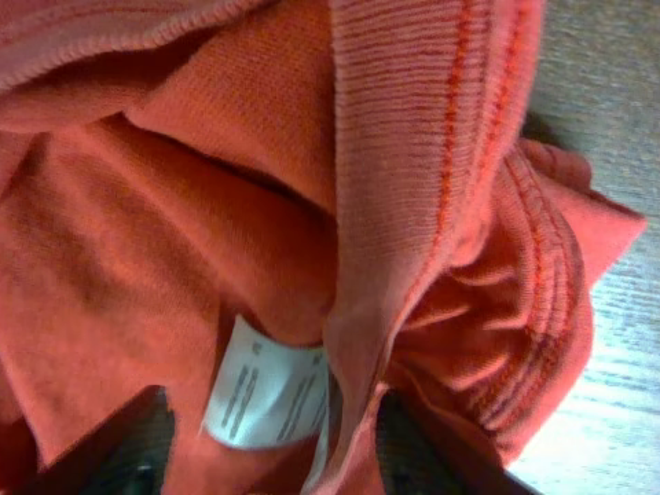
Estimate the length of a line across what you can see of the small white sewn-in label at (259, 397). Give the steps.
Real size ≈ 2.6 cm
Edge pixels: (215, 383), (328, 421)
Size in the image = √((328 - 215)² + (421 - 383)²) = 119 px
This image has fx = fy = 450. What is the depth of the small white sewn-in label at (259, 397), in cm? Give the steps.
Depth = focal length × real size / size in the image = 450 × 2.6 / 119 = 9.8 cm
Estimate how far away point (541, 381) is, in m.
0.10
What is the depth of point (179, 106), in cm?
7.6
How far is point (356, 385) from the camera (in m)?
0.08
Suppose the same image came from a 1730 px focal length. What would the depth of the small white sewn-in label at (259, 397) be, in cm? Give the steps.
Depth = focal length × real size / size in the image = 1730 × 2.6 / 119 = 37.8 cm
